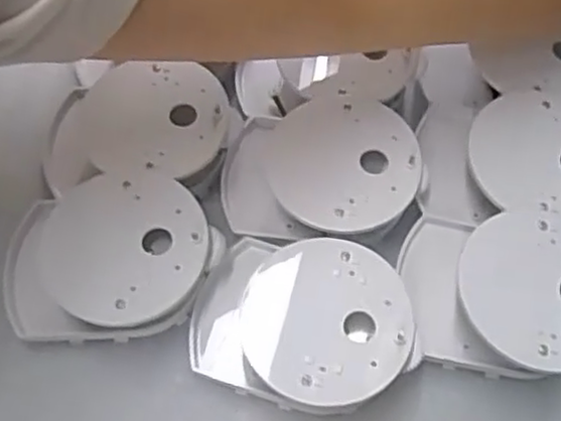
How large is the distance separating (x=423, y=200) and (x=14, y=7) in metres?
0.182

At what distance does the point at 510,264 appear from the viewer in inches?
10.71

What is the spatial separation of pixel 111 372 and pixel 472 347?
0.145 metres

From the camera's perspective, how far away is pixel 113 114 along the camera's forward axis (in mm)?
306

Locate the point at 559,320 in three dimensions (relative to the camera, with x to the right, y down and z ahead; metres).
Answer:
(0.105, 0.041, 0.264)

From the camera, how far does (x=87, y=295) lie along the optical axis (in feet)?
0.872

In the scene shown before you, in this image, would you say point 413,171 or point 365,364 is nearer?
point 365,364

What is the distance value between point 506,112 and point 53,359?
0.218m

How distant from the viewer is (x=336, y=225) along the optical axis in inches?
11.07

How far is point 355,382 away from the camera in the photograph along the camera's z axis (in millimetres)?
250

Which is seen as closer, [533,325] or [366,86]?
[533,325]

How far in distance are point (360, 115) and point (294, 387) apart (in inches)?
4.68

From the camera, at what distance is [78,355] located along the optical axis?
11.37 inches

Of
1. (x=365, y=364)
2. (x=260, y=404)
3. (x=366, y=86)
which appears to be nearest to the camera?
(x=365, y=364)

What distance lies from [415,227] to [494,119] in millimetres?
59

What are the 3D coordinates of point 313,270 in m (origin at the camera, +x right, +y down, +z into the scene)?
(0.013, 0.023, 0.274)

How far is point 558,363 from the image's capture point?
0.256 metres

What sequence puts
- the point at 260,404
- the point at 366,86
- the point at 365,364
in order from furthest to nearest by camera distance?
the point at 366,86, the point at 260,404, the point at 365,364

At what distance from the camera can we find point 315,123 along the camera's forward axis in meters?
0.304

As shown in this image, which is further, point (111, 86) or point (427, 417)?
point (111, 86)

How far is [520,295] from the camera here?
26.7cm

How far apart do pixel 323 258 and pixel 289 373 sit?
47mm

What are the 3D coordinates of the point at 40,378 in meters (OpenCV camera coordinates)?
(-0.095, 0.067, 0.284)
